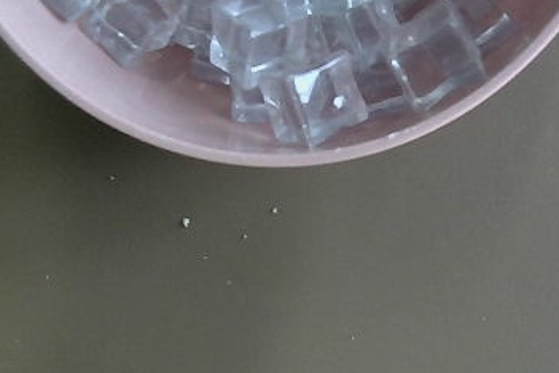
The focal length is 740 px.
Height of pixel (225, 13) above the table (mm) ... 77
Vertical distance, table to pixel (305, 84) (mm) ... 78
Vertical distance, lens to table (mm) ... 294
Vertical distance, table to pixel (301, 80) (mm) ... 78
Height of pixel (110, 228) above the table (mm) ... 0
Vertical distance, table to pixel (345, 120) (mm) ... 70
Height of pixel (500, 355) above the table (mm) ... 0
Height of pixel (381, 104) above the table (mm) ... 67
